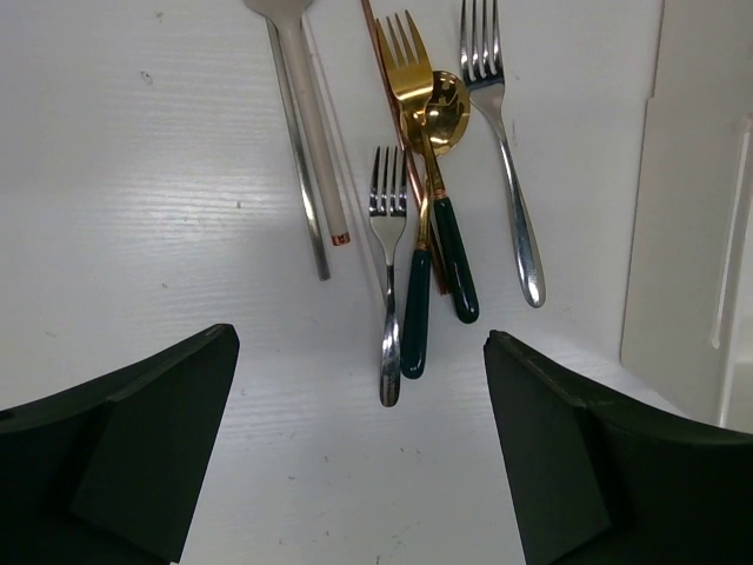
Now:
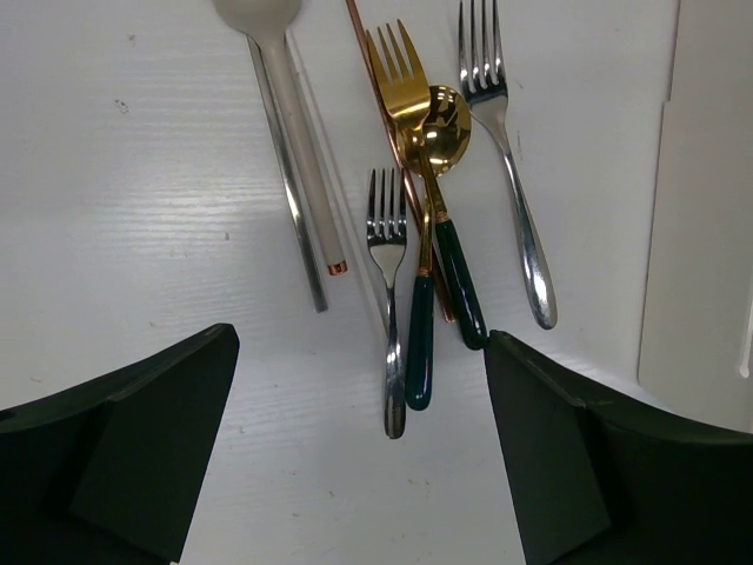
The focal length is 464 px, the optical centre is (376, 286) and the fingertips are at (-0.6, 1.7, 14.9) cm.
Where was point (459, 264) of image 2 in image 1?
[455, 240]
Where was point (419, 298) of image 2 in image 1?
[416, 271]
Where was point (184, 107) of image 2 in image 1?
[204, 82]
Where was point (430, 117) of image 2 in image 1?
[432, 98]
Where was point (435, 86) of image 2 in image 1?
[438, 71]
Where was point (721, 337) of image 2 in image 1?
[697, 313]
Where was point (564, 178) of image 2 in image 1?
[554, 165]
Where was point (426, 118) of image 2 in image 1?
[429, 100]
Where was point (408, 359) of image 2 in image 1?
[404, 330]
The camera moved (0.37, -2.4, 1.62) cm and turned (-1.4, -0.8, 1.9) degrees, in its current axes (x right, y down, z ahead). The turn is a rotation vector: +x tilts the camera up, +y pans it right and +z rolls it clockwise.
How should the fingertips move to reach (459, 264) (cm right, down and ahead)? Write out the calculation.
Same point in image 1: (455, 240)
Lens distortion: small
Without the rotation = (455, 240) rotated by (1.4, 0.8, -1.9) degrees = (460, 226)
Disparity in y = 226 − 264 = -38 px
Pixels from centre = 226 − 286 = -60 px
Depth = (focal length × move down − pixels from centre × move ahead) / disparity = (464 × (-2.4) − (-60) × 1.62) / (-38) = (-1113.6 − (-97.2)) / (-38) = -1016.4 / (-38) = 26.7 cm
Right of the camera = (x − centre x) × depth / focal length = (459 − 376) × 26.7 / 464 = 4.8 cm
Down from the camera = (y − centre y) × depth / focal length = (264 − 286) × 26.7 / 464 = -1.3 cm
Offset = (right, down, depth) − fingertips = (4.8, -1.3, 26.7) − (-0.6, 1.7, 14.9) = (5.4, -3.0, 11.8) cm
Between the fingers? no
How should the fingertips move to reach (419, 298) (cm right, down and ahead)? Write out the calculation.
Same point in image 1: (416, 271)
Lens distortion: small
Without the rotation = (416, 271) rotated by (1.4, 0.8, -1.9) degrees = (422, 258)
Disparity in y = 258 − 298 = -40 px
Pixels from centre = 258 − 286 = -28 px
Depth = (focal length × move down − pixels from centre × move ahead) / disparity = (464 × (-2.4) − (-28) × 1.62) / (-40) = (-1113.6 − (-45.36)) / (-40) = -1068.24 / (-40) = 26.7 cm
Right of the camera = (x − centre x) × depth / focal length = (419 − 376) × 26.7 / 464 = 2.5 cm
Down from the camera = (y − centre y) × depth / focal length = (298 − 286) × 26.7 / 464 = 0.7 cm
Offset = (right, down, depth) − fingertips = (2.5, 0.7, 26.7) − (-0.6, 1.7, 14.9) = (3.1, -1.0, 11.8) cm
Between the fingers? no
